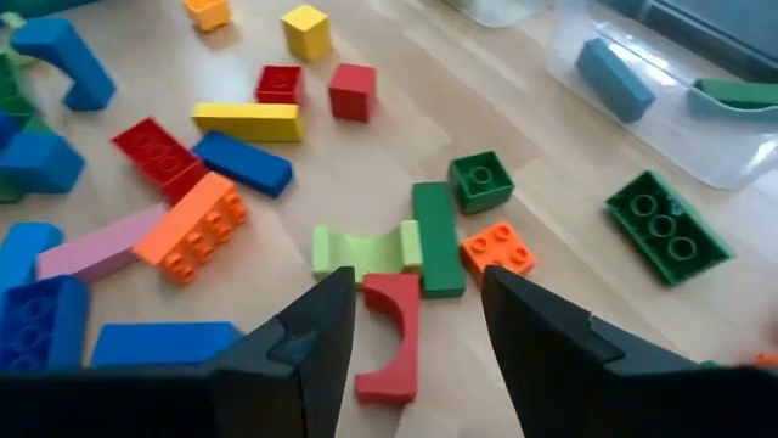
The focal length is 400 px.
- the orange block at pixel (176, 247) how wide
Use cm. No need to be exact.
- Probably around 3 cm.
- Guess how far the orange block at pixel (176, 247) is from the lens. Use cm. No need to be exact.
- Close to 22 cm.
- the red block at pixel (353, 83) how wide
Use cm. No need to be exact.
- Best guess: 3 cm.
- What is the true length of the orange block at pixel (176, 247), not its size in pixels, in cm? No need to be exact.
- Best guess, 6 cm.
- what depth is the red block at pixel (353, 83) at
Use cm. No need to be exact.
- Estimated at 29 cm.
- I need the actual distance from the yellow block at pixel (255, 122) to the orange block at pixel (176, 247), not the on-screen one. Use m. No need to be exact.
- About 0.11 m.
